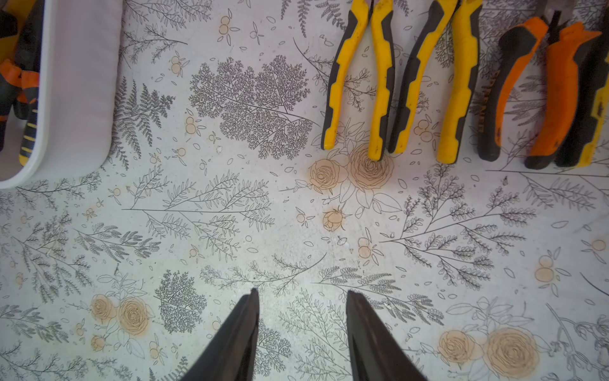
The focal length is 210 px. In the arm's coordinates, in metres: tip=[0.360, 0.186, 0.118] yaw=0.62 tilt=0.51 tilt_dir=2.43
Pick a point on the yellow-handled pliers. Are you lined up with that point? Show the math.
Yellow-handled pliers: pixel (379, 13)
Going straight down, the gripper lands at: (315, 248)
Offset right in the picture ≈ 0.052 m
Offset up in the picture ≈ 0.184 m
Picture right, in the arm's axes = (cos(yaw), sin(yaw)) = (cos(0.62), sin(0.62)) = (0.814, 0.581)
Picture up, in the arm's axes = (-sin(yaw), cos(yaw)) = (-0.581, 0.814)
Move = offset right · picture right + offset up · picture up = 0.052 · (0.814, 0.581) + 0.184 · (-0.581, 0.814) = (-0.065, 0.180) m
Goal = tip + move = (0.360, 0.186) + (-0.065, 0.180) = (0.295, 0.366) m
Length of the move = √((-0.065)² + 0.180²) = 0.191 m
Lined up (within 0.02 m)? 0.191 ≥ 0.02, so no
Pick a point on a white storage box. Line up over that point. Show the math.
White storage box: pixel (81, 28)
Going straight down, the gripper lands at: (315, 248)
Offset right in the picture ≈ -0.200 m
Offset up in the picture ≈ 0.179 m
Picture right, in the arm's axes = (cos(yaw), sin(yaw)) = (cos(0.62), sin(0.62)) = (0.814, 0.581)
Picture up, in the arm's axes = (-sin(yaw), cos(yaw)) = (-0.581, 0.814)
Move = offset right · picture right + offset up · picture up = -0.200 · (0.814, 0.581) + 0.179 · (-0.581, 0.814) = (-0.267, 0.030) m
Goal = tip + move = (0.360, 0.186) + (-0.267, 0.030) = (0.093, 0.216) m
Length of the move = √((-0.267)² + 0.030²) = 0.269 m
Lined up before the move (within 0.02 m)? 0.269 ≥ 0.02, so no
